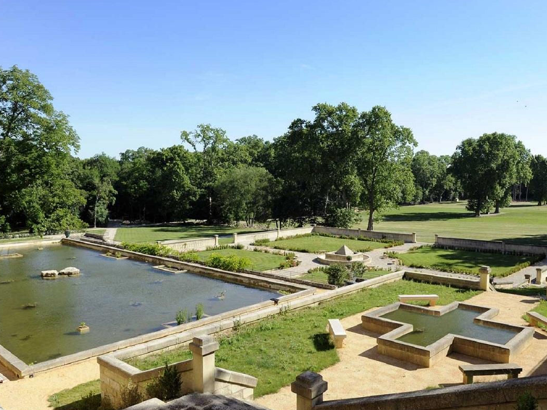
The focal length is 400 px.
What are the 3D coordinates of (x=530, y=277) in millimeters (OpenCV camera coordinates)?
(13043, 3665, 20074)

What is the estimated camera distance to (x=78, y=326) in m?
14.9

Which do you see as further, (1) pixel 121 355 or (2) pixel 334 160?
(2) pixel 334 160

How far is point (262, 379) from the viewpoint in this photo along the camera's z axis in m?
9.24

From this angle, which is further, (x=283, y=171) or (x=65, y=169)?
(x=283, y=171)

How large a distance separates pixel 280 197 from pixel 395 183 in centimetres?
1288

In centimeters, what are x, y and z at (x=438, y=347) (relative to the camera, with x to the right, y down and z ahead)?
(440, 378, 1057)

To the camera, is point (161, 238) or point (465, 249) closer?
point (465, 249)

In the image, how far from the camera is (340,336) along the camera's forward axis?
36.9ft

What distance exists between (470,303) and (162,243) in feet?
73.1

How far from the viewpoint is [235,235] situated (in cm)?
3506

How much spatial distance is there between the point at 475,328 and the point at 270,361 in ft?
22.9

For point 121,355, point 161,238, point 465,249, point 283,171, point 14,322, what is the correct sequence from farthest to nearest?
point 283,171, point 161,238, point 465,249, point 14,322, point 121,355

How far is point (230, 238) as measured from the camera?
36.2 m

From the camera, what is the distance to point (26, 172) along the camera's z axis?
36852 millimetres

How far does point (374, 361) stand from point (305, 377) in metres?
5.64

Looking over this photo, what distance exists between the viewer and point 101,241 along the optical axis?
35915 mm

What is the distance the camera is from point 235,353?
429 inches

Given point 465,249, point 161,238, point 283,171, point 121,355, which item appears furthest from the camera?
point 283,171

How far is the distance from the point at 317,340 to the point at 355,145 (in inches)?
1228

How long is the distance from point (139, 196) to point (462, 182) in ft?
165

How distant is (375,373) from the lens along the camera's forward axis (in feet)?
32.2

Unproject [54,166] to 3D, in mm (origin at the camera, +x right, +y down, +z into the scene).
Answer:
(-20131, -3548, 37548)
